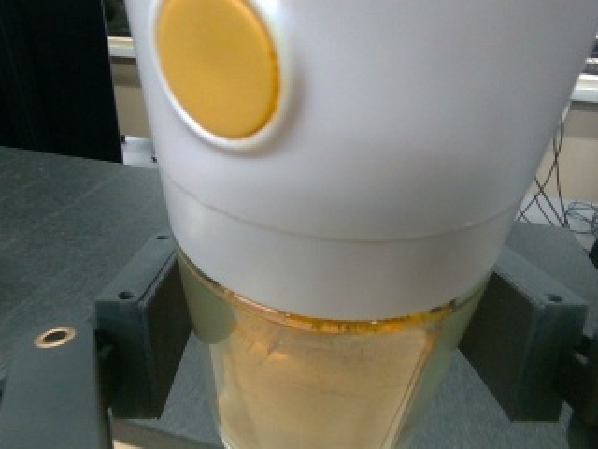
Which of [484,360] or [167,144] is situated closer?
[167,144]

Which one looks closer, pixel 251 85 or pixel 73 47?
pixel 251 85

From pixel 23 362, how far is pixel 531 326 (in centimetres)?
8.5

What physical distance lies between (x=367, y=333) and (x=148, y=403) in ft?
0.143

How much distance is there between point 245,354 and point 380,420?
30 mm

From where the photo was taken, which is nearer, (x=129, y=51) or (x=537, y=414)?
(x=537, y=414)

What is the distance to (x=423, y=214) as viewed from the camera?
0.054 metres

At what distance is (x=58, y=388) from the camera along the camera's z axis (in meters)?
0.055

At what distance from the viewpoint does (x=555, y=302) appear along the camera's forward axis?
0.249 feet

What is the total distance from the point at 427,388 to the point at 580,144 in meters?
1.628

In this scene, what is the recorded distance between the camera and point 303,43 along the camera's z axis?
42 mm

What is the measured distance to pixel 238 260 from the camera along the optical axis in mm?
61

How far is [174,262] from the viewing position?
8.4 centimetres

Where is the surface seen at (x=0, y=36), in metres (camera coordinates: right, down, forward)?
(-0.939, -0.593, 1.232)

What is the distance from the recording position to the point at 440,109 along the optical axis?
4.6 centimetres

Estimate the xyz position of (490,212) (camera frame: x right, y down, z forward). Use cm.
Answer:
(2.8, -0.2, 6.0)

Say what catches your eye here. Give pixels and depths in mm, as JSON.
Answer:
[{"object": "white cap", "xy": [354, 141], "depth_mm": 47}]

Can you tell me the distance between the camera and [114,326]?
0.071 meters
